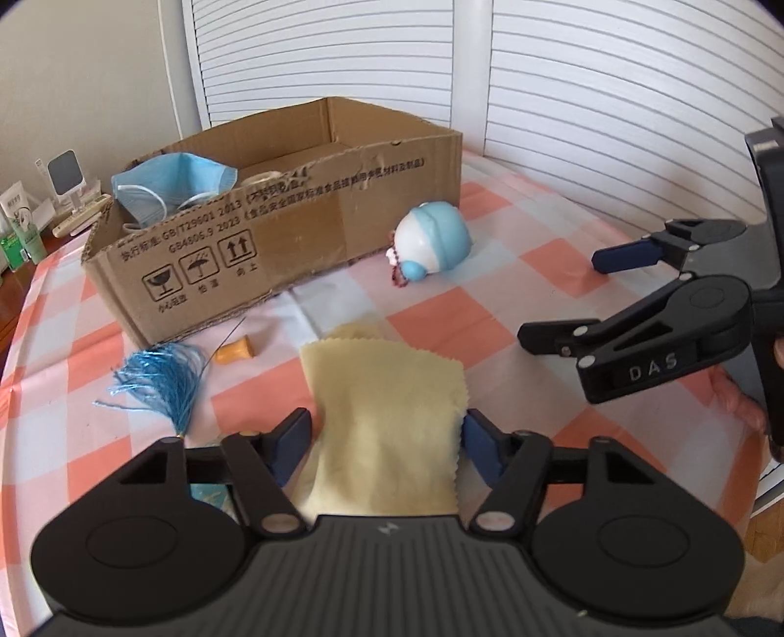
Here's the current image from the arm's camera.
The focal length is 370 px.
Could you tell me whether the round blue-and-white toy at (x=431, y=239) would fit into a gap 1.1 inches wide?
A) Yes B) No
B
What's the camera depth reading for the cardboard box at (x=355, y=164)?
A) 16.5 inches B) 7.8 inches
B
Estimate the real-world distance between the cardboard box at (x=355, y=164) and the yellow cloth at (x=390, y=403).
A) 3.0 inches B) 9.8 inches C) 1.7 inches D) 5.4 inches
D
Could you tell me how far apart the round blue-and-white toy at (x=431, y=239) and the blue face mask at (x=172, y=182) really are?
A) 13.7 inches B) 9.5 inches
B
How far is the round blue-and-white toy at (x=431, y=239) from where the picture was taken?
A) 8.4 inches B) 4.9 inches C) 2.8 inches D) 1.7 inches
A
